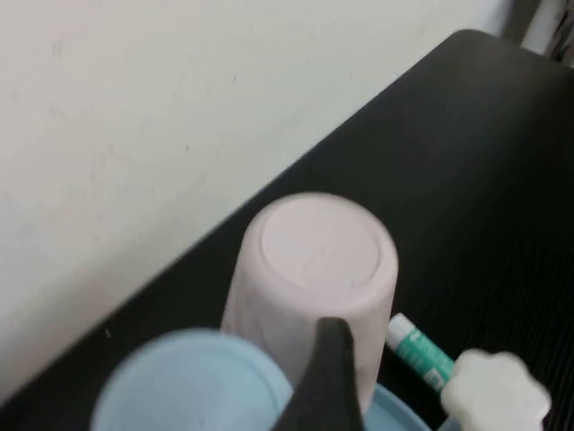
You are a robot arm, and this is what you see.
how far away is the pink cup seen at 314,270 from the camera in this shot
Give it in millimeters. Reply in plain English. Seen from the camera, the pink cup seen at 314,270 lies at a depth of 181 mm.
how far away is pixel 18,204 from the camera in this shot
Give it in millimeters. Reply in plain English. Seen from the camera, pixel 18,204 lies at a depth of 226 mm.
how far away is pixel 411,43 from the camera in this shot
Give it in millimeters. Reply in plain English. Seen from the camera, pixel 411,43 lies at a depth of 536 mm.
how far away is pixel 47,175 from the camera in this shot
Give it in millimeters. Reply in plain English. Seen from the camera, pixel 47,175 lies at a depth of 230 mm.
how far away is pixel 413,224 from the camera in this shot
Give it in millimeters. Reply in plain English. Seen from the camera, pixel 413,224 lies at a depth of 404 mm.
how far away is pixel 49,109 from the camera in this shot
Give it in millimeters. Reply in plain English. Seen from the camera, pixel 49,109 lies at a depth of 215 mm.
